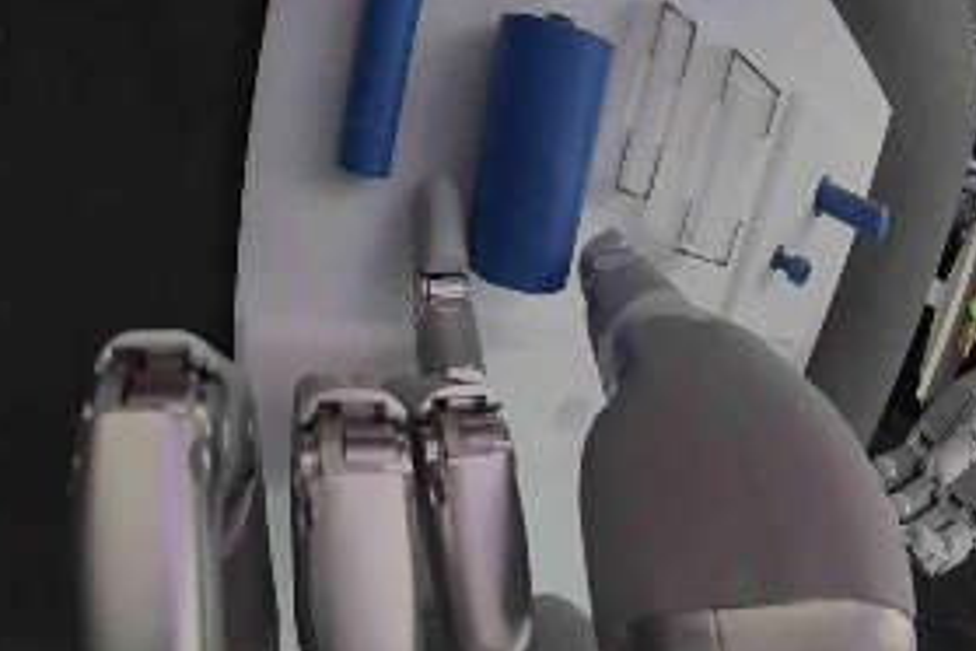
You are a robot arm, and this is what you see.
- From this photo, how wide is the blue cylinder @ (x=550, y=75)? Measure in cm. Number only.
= 2.9
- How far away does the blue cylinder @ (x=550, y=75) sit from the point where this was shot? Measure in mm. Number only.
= 109
